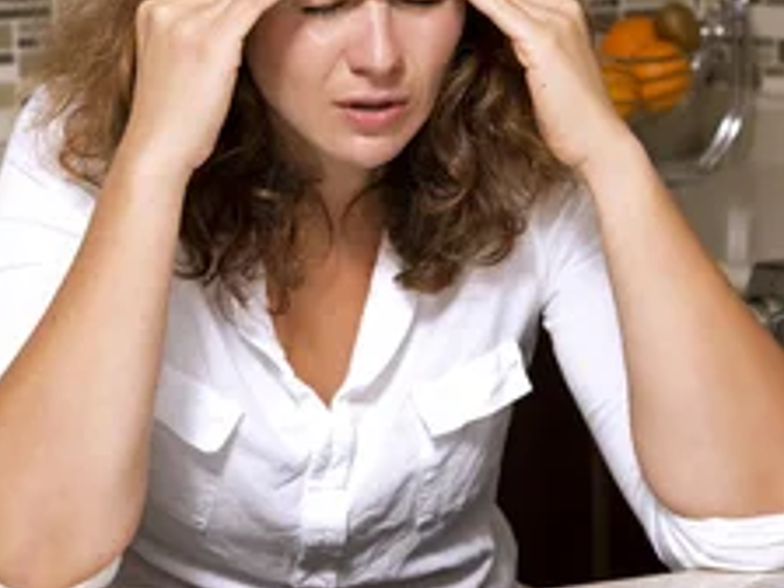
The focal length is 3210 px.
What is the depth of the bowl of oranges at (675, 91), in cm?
424.6
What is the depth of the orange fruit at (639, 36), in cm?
414.5
